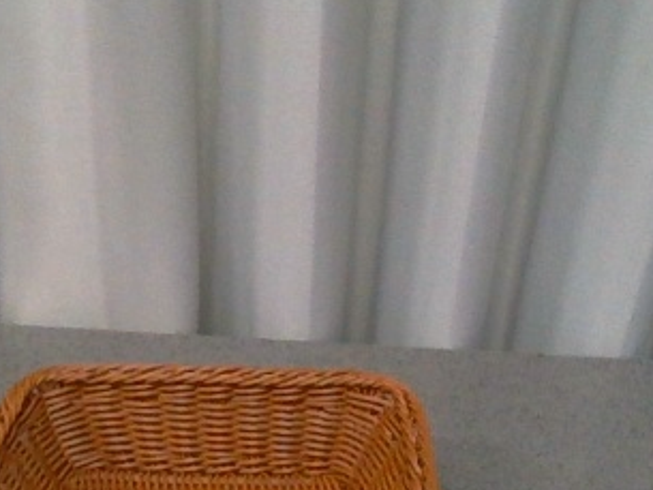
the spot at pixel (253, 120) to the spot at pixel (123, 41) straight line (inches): 4.3
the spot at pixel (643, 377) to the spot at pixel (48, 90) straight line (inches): 19.3
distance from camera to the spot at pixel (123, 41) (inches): 22.8
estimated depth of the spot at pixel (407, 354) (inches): 26.8
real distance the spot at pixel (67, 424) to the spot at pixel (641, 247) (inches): 16.9
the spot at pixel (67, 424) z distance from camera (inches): 19.4
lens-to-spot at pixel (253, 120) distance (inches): 24.8
